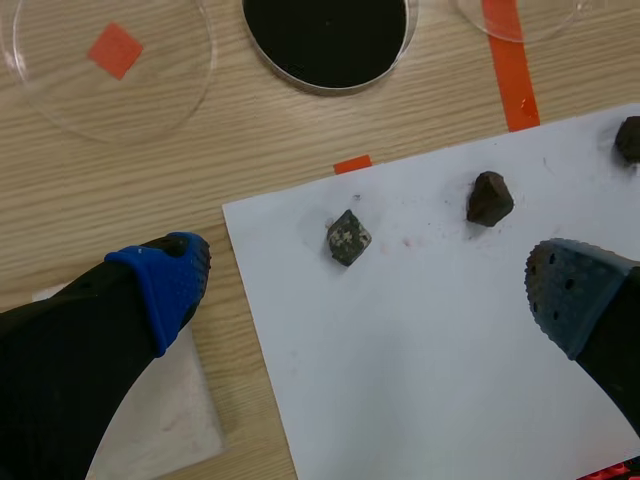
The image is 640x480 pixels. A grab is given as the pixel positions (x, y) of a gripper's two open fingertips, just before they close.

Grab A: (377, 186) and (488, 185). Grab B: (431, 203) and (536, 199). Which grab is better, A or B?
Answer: B

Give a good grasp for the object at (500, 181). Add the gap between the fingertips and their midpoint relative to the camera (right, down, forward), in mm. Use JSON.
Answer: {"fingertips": [[453, 196], [518, 204]], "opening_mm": 38, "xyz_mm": [88, -26, 213]}

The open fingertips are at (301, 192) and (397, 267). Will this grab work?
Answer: Yes

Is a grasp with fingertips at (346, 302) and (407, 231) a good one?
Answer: No

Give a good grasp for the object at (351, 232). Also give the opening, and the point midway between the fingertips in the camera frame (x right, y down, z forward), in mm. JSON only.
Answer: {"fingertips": [[340, 284], [349, 189]], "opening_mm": 49, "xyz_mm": [11, -5, 202]}

